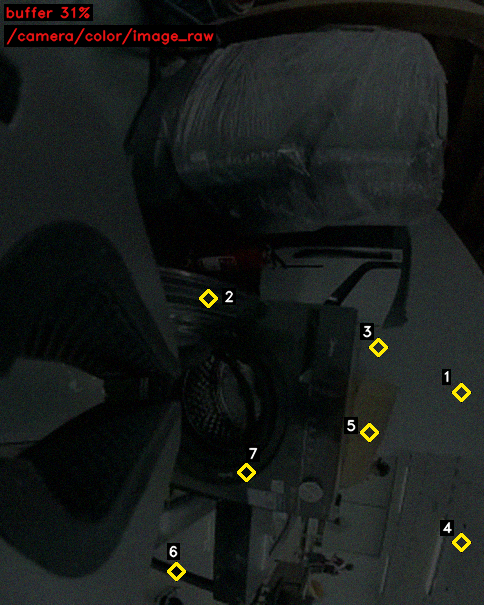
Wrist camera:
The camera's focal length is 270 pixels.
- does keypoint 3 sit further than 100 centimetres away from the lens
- Yes
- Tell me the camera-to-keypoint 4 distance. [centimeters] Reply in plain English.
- The distance between the lens and keypoint 4 is 178.1 centimetres.
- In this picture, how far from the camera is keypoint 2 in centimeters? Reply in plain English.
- Keypoint 2 lies at roughly 36.7 centimetres from the camera.
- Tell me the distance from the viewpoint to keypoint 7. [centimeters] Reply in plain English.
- Keypoint 7 is at a depth of 65.5 centimetres.
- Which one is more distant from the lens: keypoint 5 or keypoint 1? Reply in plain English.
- Between keypoint 1 and keypoint 5, the one that lies farther from the camera is keypoint 1.
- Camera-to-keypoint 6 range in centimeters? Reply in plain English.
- The distance between the lens and keypoint 6 is 82.6 centimetres.
